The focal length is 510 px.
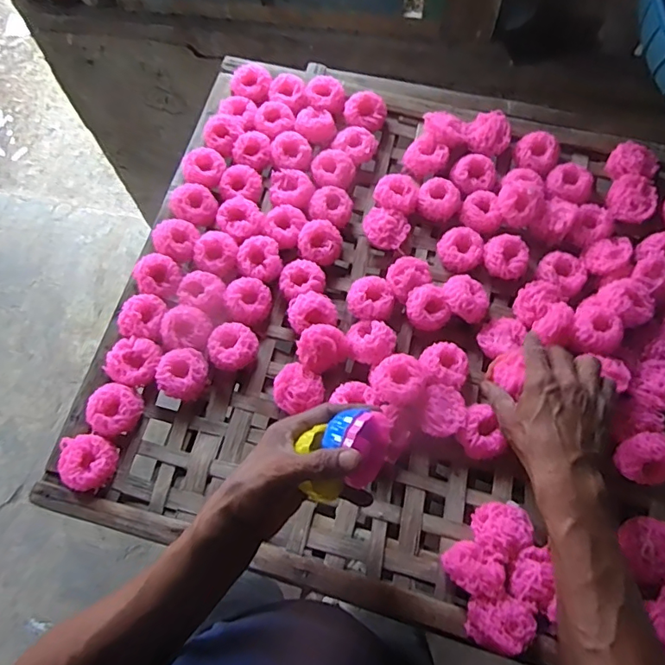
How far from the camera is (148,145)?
3.956 ft

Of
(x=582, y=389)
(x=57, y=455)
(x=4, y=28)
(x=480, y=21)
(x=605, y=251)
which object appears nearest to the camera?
(x=582, y=389)

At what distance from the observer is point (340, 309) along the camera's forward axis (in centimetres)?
59.2

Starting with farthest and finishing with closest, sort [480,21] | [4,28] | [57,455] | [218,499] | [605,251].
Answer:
[4,28] → [480,21] → [605,251] → [57,455] → [218,499]

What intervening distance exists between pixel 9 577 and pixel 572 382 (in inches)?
58.52

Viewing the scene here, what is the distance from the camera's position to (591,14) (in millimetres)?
839

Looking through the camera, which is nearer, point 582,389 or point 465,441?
point 582,389

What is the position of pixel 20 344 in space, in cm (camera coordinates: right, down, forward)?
(-94.3, 3.5, 153.7)

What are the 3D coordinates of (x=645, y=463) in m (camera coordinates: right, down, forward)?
(0.293, 0.123, 0.477)

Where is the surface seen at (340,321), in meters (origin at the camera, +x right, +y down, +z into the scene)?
(0.009, -0.012, 0.586)

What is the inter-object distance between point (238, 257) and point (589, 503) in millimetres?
426

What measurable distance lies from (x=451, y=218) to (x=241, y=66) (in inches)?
13.70

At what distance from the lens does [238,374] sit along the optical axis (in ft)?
1.849

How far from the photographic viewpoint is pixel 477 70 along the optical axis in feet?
2.874

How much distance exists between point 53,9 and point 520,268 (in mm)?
945

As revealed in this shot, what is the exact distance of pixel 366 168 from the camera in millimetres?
659

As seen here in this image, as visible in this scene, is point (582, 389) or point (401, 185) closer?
point (582, 389)

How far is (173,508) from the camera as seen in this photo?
0.505m

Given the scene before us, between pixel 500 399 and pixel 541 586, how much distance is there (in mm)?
164

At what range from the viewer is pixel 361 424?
1.299 feet

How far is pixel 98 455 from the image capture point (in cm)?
50.4

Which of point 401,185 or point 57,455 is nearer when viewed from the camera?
point 57,455

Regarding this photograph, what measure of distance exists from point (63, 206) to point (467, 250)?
1.583 m
